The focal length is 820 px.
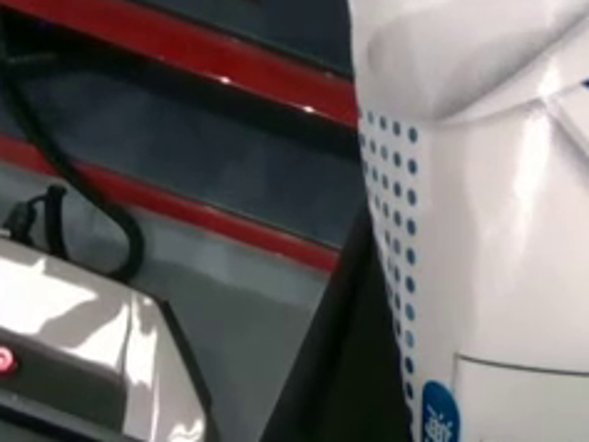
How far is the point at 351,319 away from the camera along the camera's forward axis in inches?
3.72

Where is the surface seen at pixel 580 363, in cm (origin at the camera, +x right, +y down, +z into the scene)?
(2.3, 1.2, 6.4)

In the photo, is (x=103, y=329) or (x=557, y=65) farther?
(x=103, y=329)

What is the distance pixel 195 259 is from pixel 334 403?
110.1 cm

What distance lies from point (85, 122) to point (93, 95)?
0.038 meters

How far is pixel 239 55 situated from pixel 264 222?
1.362 ft

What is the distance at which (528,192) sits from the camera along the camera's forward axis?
0.060 metres

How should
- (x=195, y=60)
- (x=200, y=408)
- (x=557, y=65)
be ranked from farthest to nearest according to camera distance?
(x=200, y=408), (x=195, y=60), (x=557, y=65)

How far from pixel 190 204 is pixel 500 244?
106.3cm

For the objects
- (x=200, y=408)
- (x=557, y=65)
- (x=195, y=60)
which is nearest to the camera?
(x=557, y=65)

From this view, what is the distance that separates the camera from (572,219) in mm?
60

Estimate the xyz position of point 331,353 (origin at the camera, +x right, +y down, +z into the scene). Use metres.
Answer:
(0.004, 0.015, 0.090)

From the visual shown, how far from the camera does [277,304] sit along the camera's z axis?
1161 millimetres

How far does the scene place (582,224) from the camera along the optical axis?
60mm

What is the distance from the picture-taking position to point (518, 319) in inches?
2.53

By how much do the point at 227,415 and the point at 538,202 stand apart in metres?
1.118

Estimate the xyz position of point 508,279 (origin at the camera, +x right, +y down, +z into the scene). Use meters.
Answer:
(0.017, 0.005, 0.063)

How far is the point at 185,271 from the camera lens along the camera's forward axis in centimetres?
117.5

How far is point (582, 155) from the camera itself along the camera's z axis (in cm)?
5.7

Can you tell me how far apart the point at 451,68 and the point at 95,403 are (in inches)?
35.83

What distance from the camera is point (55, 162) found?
1121 mm

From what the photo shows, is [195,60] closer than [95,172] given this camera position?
Yes
